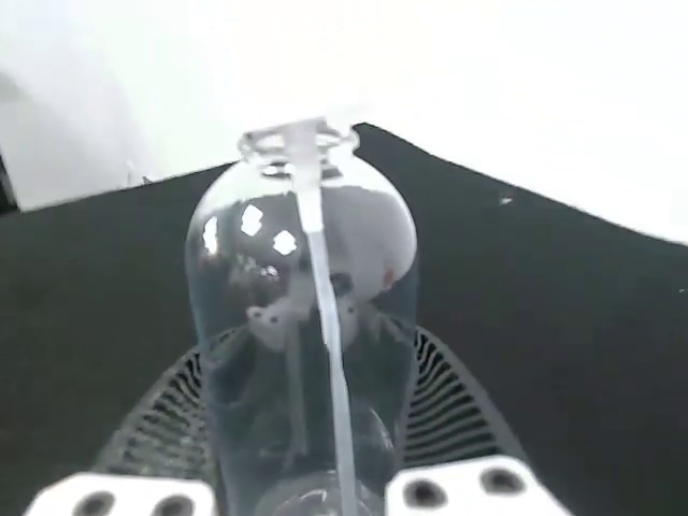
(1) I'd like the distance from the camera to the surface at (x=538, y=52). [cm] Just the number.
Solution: 33.9
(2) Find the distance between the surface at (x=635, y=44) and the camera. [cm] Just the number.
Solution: 29.3
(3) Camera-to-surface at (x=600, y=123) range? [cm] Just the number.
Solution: 32.5
